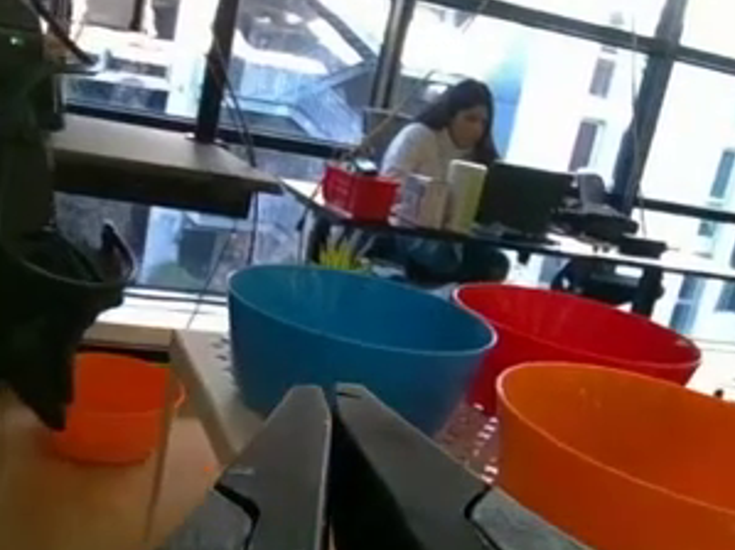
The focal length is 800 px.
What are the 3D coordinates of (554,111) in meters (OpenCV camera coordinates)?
(0.857, -0.767, 3.903)

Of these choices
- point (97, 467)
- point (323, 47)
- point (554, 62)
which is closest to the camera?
point (97, 467)

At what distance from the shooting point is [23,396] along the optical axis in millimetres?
518

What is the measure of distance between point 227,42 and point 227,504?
163.9cm

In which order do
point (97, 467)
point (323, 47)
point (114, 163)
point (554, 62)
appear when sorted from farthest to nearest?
point (554, 62), point (323, 47), point (114, 163), point (97, 467)

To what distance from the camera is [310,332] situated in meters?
0.30

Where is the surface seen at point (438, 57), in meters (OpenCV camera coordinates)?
(0.304, -0.973, 3.653)

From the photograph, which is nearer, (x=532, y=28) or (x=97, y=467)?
(x=97, y=467)

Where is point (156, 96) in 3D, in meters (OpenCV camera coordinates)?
(-0.853, -0.717, 3.129)

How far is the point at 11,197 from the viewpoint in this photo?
0.46 metres

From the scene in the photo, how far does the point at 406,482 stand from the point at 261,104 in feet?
11.48

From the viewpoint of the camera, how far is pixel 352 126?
3592mm

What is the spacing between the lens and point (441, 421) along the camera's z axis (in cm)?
33.5

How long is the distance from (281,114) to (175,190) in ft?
7.83

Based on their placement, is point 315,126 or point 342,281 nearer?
point 342,281

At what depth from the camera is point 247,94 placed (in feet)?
11.27

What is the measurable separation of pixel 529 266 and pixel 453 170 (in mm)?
768

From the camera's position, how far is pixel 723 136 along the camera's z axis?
4.30 meters

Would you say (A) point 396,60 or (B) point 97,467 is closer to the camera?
(B) point 97,467

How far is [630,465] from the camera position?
1.014 ft

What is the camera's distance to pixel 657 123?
13.617 feet

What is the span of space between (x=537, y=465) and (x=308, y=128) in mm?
3386

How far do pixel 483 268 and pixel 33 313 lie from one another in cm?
252.7
